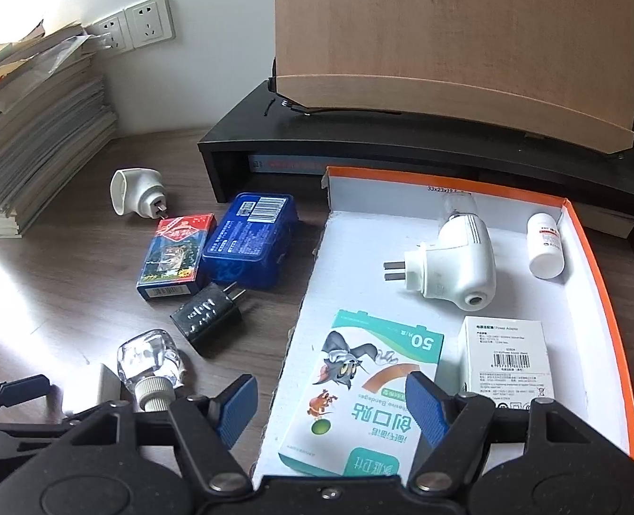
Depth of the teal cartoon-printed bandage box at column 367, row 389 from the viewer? 18.1 centimetres
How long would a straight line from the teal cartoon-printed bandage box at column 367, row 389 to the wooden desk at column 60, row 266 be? 37.6 centimetres
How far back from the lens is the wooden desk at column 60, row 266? 33.9 centimetres
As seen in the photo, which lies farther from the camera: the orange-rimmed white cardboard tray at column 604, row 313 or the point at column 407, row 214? the point at column 407, row 214
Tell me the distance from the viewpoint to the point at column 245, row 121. 34.5 centimetres
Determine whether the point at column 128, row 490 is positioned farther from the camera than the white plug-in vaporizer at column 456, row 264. no
